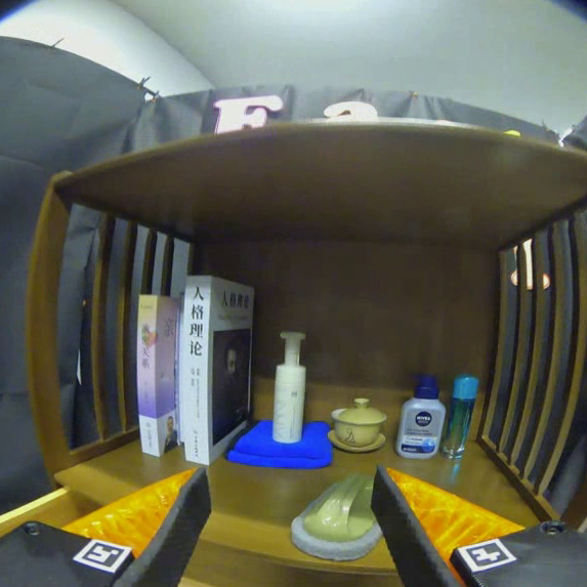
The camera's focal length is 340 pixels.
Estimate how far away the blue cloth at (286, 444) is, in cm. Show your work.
True span ≈ 12.7 cm
Edges: (236, 443), (331, 445)
Apparent span = √((331 − 236)² + (445 − 443)²) = 95 px
Depth = focal length × true span / apparent span = 340 × 12.7 / 95 = 45.5 cm
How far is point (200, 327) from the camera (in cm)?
38.8
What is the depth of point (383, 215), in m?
0.392
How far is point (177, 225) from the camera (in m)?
0.465
